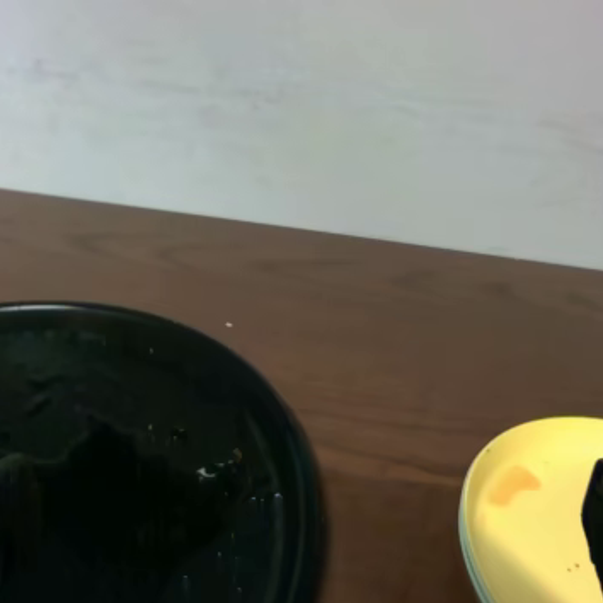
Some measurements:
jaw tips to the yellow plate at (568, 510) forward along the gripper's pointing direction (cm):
15.1
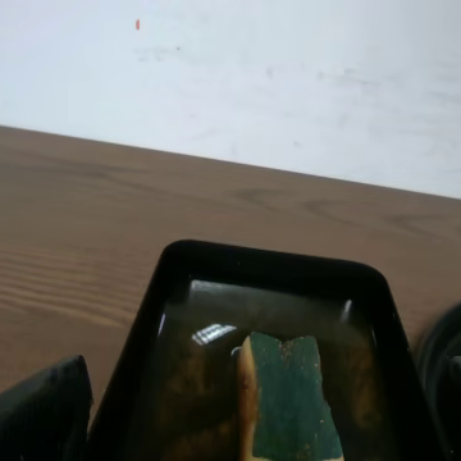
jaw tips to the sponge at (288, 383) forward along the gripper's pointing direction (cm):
11.6
